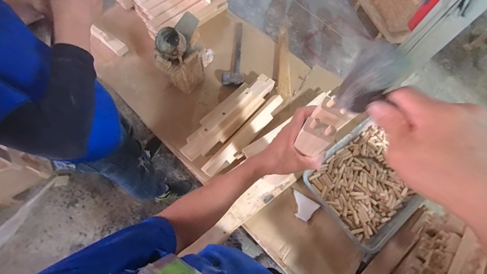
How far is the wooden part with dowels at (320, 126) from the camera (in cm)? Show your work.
Edges: (336, 100), (296, 149)
True size parallel to the image plane: about 10.1 cm
Size in pixels = sqrt((336 - 296)^2 + (149 - 100)^2) = 63 px
Focal length: about 220 px
Distance from the camera = focal length * true size / size in pixels = 220 * 10.1 / 63 = 35.3 cm
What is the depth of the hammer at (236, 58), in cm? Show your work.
Edges: (236, 23), (236, 85)
True size parallel to the image plane: about 25.3 cm
Size in pixels = 85 - 23 = 62 px
Distance from the camera = focal length * true size / size in pixels = 220 * 25.3 / 62 = 89.8 cm
